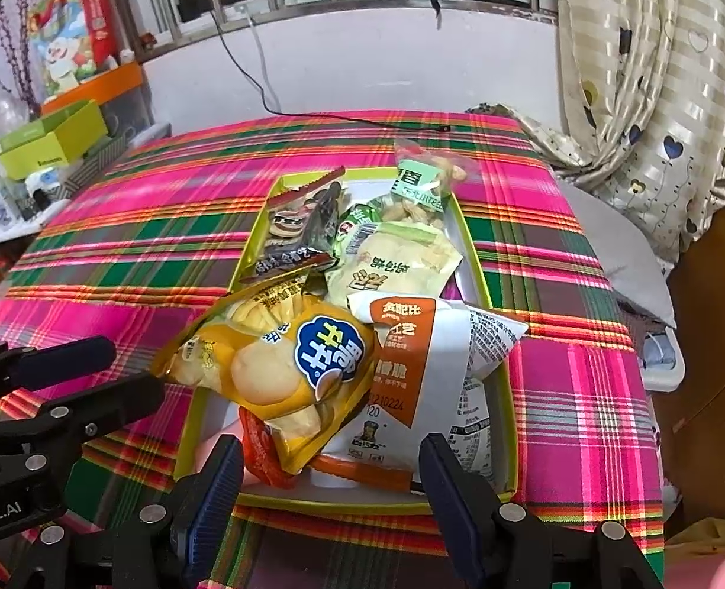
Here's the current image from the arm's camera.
- Locate a yellow snack bag with one point.
- (283,369)
- At which pixel can you see an orange-and-white bag, and how far away, in centimeters?
- (425,381), 13.2 cm
